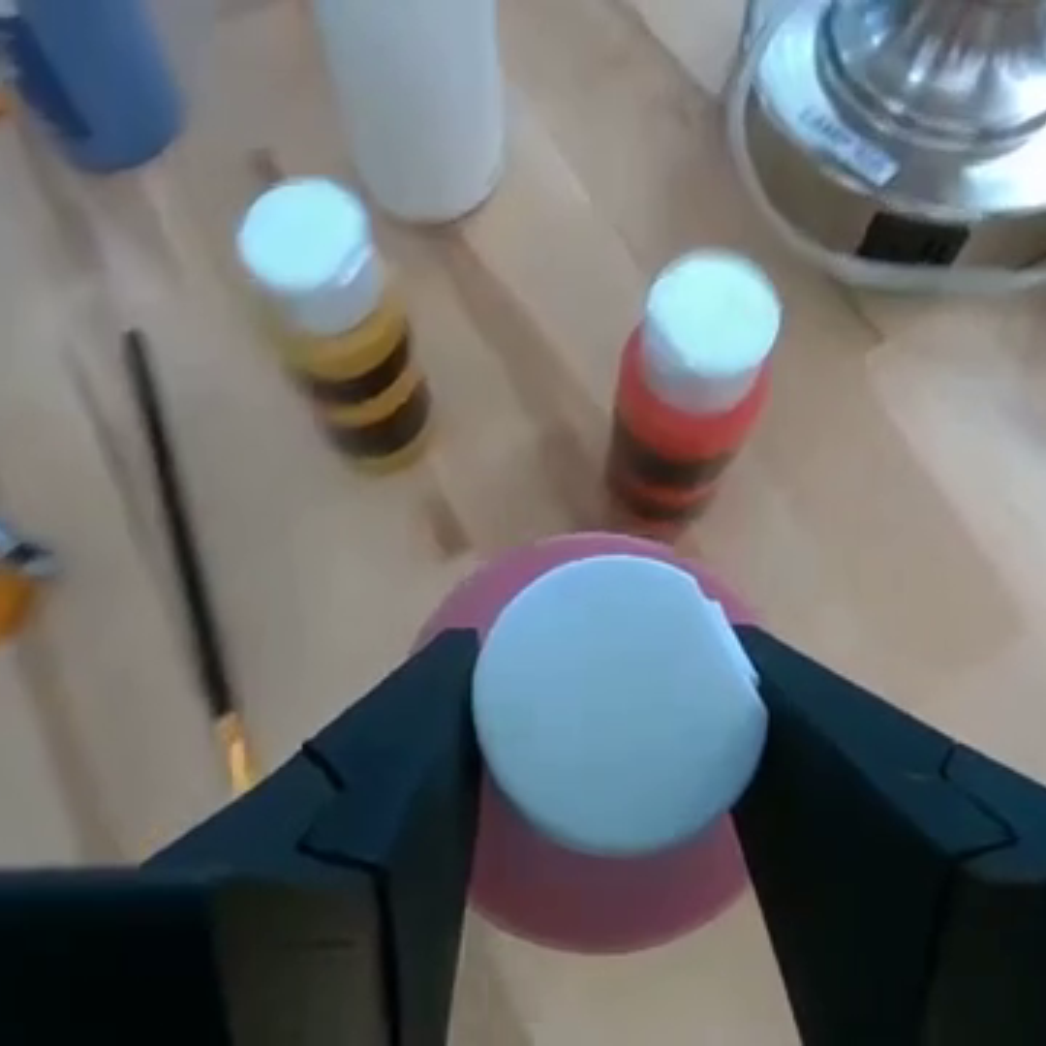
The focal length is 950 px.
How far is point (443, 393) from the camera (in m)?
0.29
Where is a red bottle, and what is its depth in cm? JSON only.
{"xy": [692, 367], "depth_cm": 18.6}
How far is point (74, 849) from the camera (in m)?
0.25
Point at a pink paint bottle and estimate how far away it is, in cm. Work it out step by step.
Position in the image: (623, 716)
Endpoints: (487, 764), (761, 712)
Size in pixels = √((761 - 487)² + (764 - 712)²) = 279 px
Real size ≈ 2.6 cm
Depth = focal length × real size / size in pixels = 950 × 2.6 / 279 = 8.9 cm
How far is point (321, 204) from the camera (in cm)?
19.9
